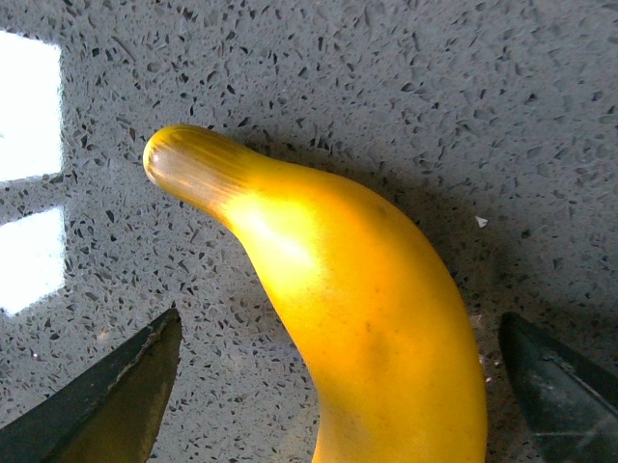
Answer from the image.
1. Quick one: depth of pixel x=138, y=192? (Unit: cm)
About 10.7 centimeters
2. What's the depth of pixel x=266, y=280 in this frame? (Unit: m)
About 0.084 meters
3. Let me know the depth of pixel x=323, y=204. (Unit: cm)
About 7.9 centimeters
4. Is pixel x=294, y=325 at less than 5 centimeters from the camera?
No
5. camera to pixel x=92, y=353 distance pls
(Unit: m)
About 0.121 meters
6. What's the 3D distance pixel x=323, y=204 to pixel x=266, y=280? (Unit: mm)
About 21 millimeters
